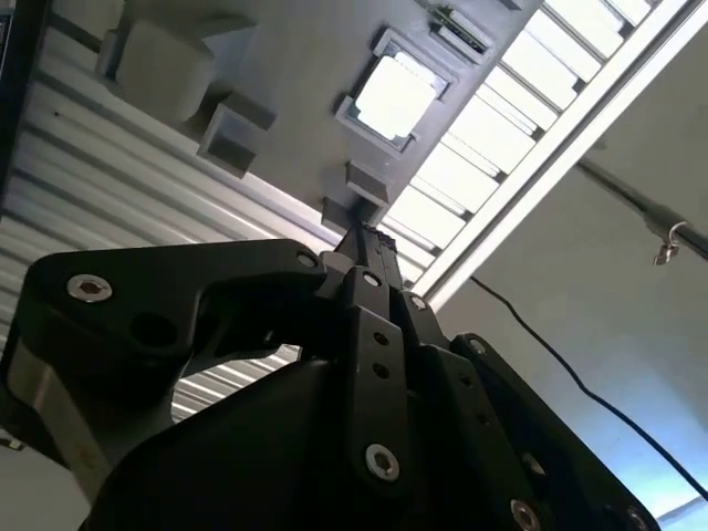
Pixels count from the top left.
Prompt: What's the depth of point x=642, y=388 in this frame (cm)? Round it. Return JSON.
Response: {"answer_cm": 169}

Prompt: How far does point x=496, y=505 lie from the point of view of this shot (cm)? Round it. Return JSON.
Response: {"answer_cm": 6}

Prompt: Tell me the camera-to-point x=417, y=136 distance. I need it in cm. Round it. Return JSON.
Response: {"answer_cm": 31}

